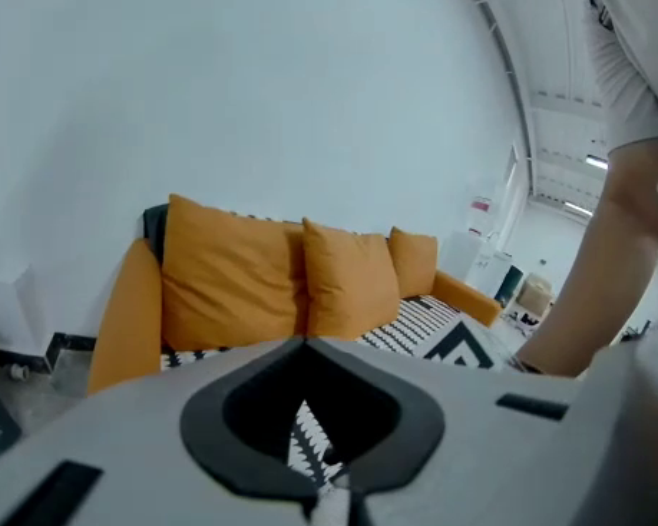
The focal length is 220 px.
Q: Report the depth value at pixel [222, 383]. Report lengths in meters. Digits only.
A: 0.067
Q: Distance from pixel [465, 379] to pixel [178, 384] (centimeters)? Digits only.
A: 9.8
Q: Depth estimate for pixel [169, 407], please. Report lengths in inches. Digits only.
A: 2.0
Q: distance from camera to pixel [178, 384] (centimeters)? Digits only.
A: 6.2
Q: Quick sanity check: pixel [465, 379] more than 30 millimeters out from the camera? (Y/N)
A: Y
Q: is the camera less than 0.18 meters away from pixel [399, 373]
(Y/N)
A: Y
